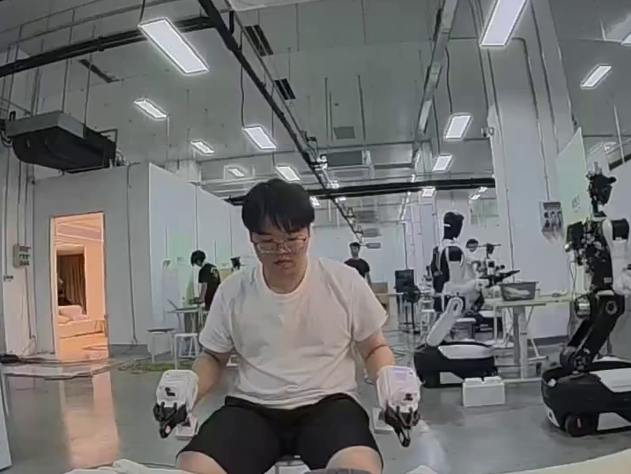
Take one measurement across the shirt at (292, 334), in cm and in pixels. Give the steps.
Real span ≈ 57.8 cm
Opposite edges: (202, 346), (384, 322)
Apparent span = √((384 − 202)² + (346 − 322)²) = 184 px
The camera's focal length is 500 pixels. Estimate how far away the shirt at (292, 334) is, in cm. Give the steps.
Distance from the camera = focal length × real span / apparent span = 500 × 57.8 / 184 = 157.1 cm
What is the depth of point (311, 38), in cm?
737.9
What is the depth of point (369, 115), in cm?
831.1
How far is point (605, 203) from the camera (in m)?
2.813
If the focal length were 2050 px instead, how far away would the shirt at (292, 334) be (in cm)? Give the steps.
Distance from the camera = focal length × real span / apparent span = 2050 × 57.8 / 184 = 644.0 cm
